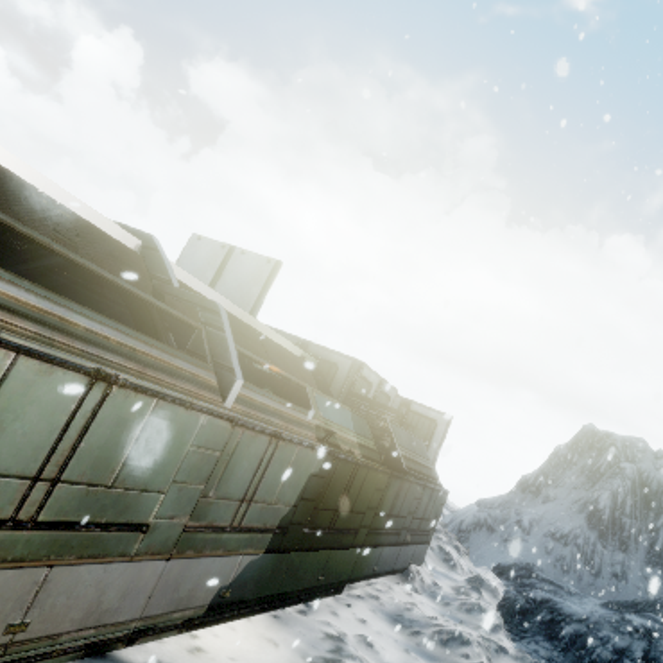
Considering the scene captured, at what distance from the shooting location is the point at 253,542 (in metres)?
9.54

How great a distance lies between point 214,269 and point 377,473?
8.58 metres

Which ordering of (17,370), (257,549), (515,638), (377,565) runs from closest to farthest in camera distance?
(17,370)
(257,549)
(377,565)
(515,638)

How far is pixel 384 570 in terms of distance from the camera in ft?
53.8

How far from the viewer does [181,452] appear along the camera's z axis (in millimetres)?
7327

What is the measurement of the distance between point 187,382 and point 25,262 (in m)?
4.78

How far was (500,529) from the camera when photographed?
33.4m

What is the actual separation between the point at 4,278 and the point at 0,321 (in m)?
0.46

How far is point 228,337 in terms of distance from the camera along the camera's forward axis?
8.62 metres

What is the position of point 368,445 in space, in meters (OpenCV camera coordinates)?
(0.98, 2.68, 14.07)

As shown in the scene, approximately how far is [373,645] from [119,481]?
7.23 m

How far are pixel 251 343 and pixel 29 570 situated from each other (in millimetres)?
6393

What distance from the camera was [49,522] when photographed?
6.05 meters

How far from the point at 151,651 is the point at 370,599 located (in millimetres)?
7645

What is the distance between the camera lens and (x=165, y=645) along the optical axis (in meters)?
8.19

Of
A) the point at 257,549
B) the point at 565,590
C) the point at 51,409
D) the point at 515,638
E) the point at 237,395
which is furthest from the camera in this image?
the point at 565,590

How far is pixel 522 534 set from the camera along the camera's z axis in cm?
3265

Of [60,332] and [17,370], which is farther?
[60,332]

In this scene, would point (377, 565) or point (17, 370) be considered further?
point (377, 565)

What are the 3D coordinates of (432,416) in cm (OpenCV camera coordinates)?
(351, 282, 1932)

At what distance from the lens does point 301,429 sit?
34.6ft

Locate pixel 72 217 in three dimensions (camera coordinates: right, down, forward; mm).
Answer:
(-3417, -1581, 8280)

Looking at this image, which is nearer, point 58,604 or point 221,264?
point 58,604
